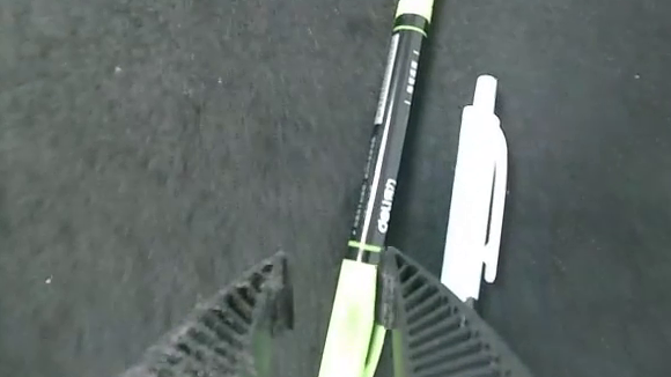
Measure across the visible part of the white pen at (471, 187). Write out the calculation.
True span: about 1.6 cm
Edge pixels: (452, 185), (506, 192)
Apparent span = sqrt((506 - 452)^2 + (192 - 185)^2) = 54 px
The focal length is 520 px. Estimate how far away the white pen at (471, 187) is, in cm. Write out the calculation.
Depth = focal length * true span / apparent span = 520 * 1.6 / 54 = 15.4 cm
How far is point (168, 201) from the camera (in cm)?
16.2
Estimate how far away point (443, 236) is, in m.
0.159
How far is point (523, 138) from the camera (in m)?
0.160
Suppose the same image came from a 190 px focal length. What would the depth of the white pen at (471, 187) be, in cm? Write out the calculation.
Depth = focal length * true span / apparent span = 190 * 1.6 / 54 = 5.6 cm
